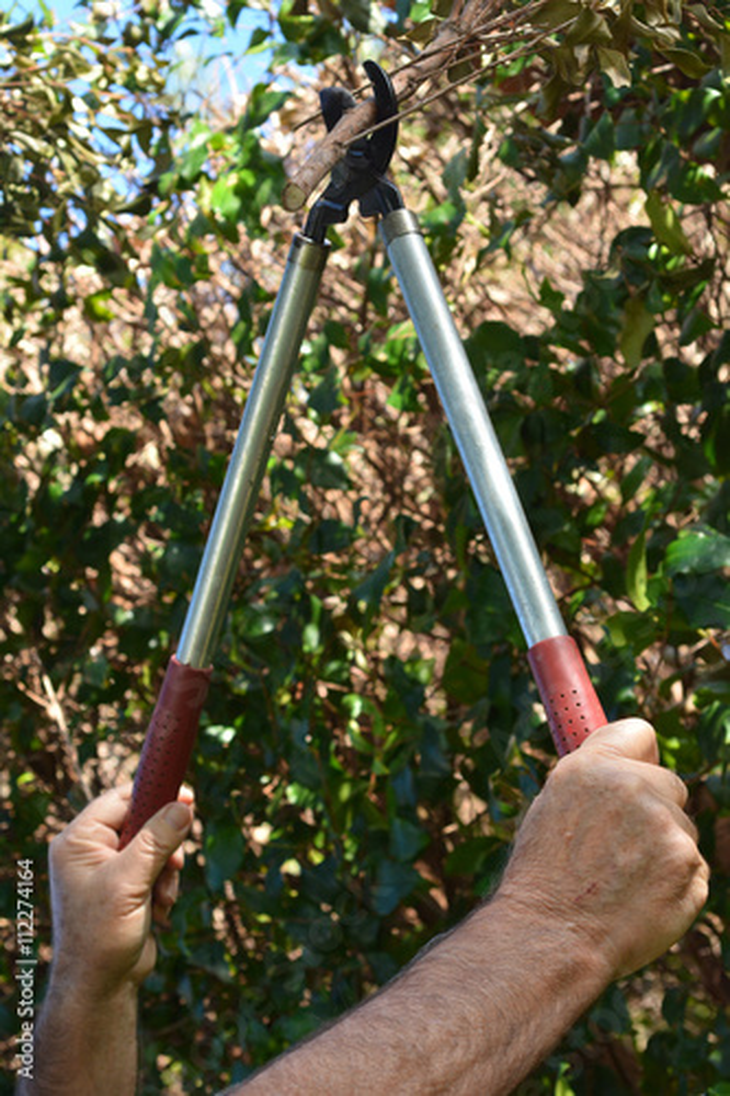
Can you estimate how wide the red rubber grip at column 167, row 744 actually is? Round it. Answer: About 3 cm
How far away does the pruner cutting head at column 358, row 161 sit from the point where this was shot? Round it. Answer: About 106 cm
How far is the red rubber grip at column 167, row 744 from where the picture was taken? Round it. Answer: About 116 cm
